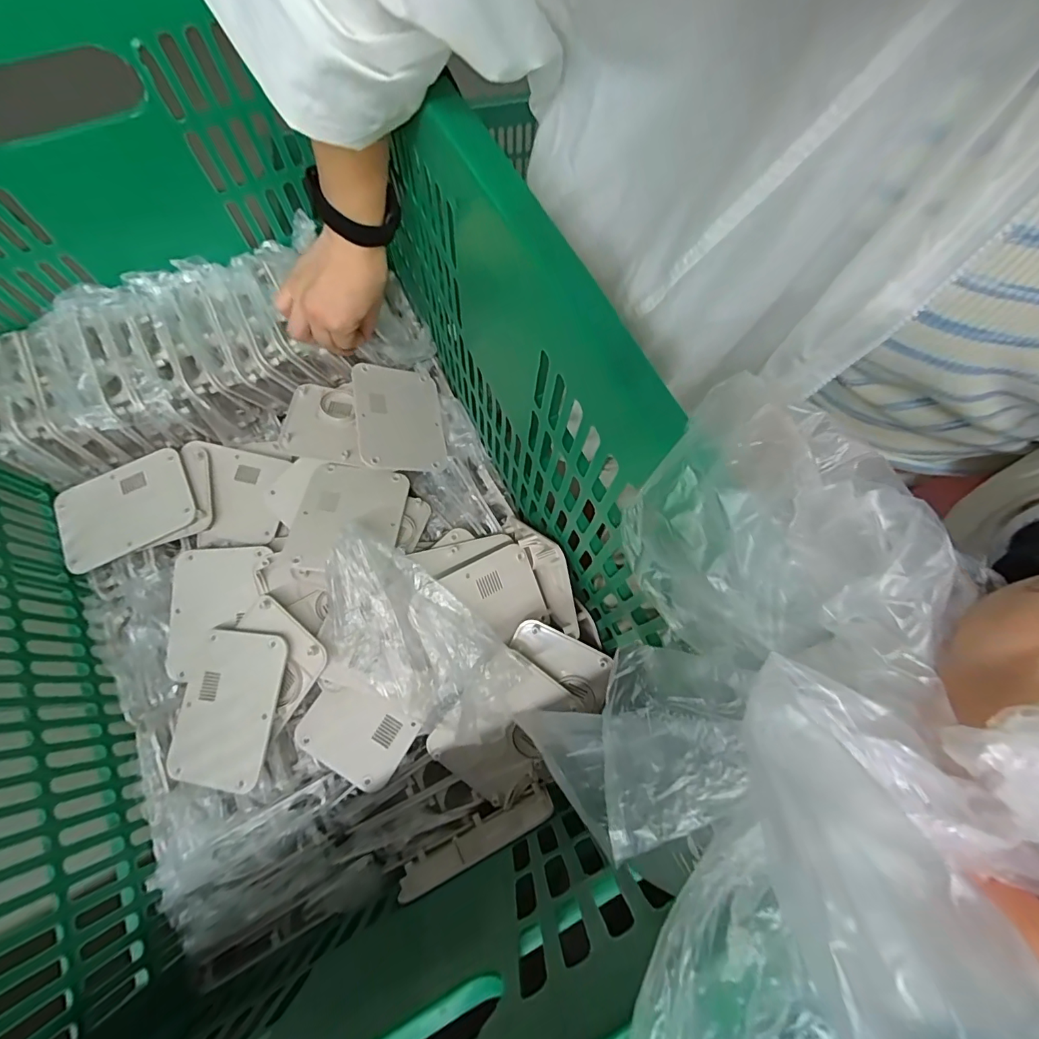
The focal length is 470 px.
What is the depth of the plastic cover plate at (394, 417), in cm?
52.3
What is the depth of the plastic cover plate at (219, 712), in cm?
41.5
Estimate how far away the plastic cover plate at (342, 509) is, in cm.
46.5
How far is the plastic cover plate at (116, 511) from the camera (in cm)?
47.7
